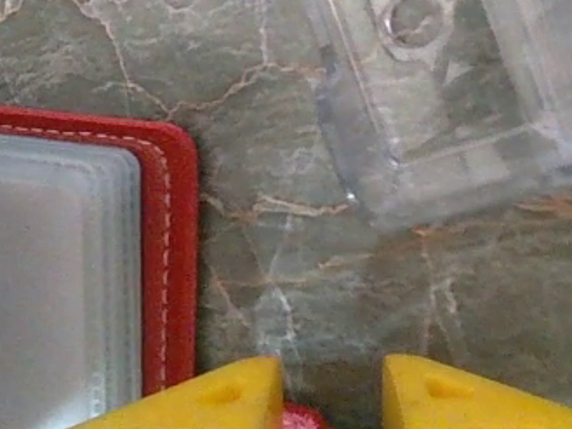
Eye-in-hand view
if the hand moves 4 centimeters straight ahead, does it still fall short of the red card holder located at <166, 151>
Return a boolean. false
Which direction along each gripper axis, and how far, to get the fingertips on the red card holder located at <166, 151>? left: 2.4 centimeters / up: 2.7 centimeters / forward: 1.8 centimeters
